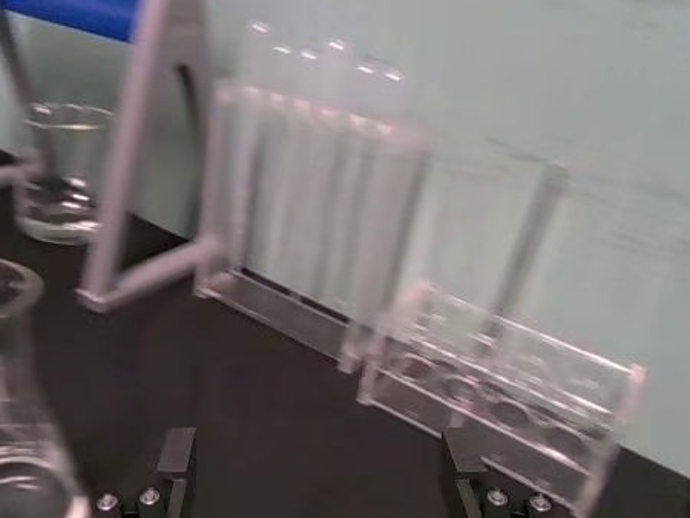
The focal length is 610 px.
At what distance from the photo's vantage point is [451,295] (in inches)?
18.83

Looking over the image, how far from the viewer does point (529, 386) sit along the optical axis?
1.441 ft

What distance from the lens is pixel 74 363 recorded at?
15.95 inches

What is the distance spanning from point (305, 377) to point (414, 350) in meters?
0.089

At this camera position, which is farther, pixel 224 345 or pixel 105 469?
pixel 224 345

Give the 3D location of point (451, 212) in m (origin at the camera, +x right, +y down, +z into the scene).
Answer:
(0.079, -0.035, 0.459)

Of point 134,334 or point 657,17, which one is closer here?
point 657,17

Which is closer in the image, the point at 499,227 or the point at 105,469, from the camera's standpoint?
the point at 105,469

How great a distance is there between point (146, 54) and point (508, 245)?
0.294 meters

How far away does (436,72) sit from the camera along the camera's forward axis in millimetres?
433

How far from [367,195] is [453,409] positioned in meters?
0.172

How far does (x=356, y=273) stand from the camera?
51.6 cm

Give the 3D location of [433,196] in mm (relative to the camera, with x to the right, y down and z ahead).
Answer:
(66, -47, 463)

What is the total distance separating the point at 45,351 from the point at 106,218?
110 mm

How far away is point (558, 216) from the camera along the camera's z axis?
0.420 meters

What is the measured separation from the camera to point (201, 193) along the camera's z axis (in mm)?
586

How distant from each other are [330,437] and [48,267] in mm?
299

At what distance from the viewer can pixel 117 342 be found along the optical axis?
436 mm

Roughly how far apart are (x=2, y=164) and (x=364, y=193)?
497mm

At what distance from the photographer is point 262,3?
1.613 ft

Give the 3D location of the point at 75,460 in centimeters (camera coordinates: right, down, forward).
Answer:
(-15.3, 11.5, 33.1)
